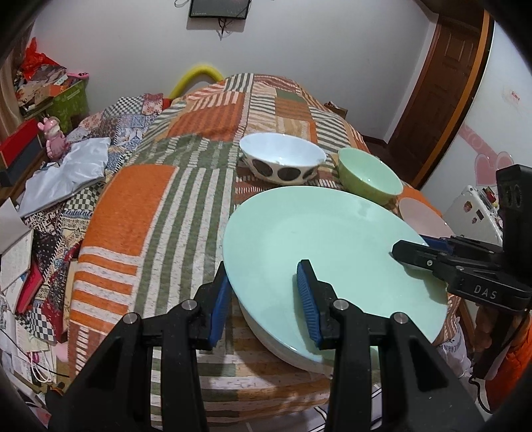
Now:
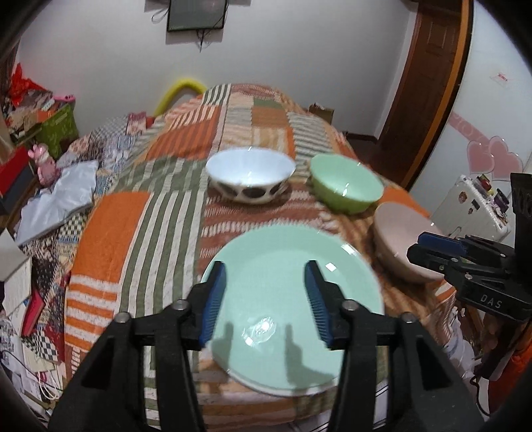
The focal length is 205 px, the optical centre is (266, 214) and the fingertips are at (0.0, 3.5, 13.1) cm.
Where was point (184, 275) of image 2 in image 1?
[216, 249]
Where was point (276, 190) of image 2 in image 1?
[309, 174]
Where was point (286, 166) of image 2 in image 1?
[317, 153]
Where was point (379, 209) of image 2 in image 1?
[401, 203]
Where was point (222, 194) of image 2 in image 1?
[254, 173]
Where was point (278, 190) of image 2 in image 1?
[309, 175]
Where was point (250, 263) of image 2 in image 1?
[281, 243]
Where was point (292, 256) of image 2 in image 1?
[325, 238]
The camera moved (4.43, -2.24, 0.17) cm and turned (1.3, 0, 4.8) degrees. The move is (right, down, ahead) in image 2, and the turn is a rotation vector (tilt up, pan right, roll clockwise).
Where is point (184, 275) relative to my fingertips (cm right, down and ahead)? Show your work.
In image 1: (216, 249)
Lens distortion: too large to triangulate
Estimated depth: about 21.8 cm
Right of the camera: about -9.7 cm
Down from the camera: about 7.2 cm
Offset = (right, down, depth) - fingertips = (-9.7, 7.2, 21.8) - (0.0, 3.5, 13.1) = (-9.7, 3.7, 8.7) cm
Between the fingers? no
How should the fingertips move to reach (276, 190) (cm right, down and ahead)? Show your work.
In image 1: (309, 174)
Lens distortion: small
Without the rotation = (309, 174) rotated by (-1.3, 0, -4.8) degrees = (306, 175)
Shift in x = 306 - 276 = 30 px
Pixels from centre = 306 - 266 = 40 px
Depth = (focal length * move right - pixels from centre * move ahead) / shift = (205 * 4.43 - 40 * 0.17) / 30 = (908.15 - 6.8) / 30 = 901.35 / 30 = 30.0 cm
Right of the camera = (x - centre x) * depth / focal length = (276 - 266) * 30.0 / 205 = 1.5 cm
Down from the camera = (y - centre y) * depth / focal length = (190 - 214) * 30.0 / 205 = -3.5 cm
Offset = (right, down, depth) - fingertips = (1.5, -3.5, 30.0) - (0.0, 3.5, 13.1) = (1.5, -7.0, 16.9) cm
Between the fingers? no
